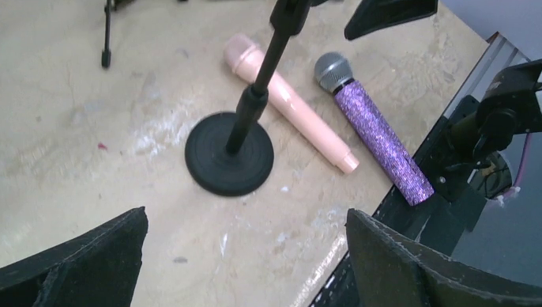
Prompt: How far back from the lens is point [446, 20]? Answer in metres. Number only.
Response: 0.654

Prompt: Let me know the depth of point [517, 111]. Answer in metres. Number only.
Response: 0.407

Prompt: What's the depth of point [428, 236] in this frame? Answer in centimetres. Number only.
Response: 45.2

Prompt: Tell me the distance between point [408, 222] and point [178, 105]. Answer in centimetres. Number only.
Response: 33.9

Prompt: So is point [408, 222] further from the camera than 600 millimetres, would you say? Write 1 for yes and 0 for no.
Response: 0

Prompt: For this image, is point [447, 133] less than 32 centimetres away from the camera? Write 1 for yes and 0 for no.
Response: 0

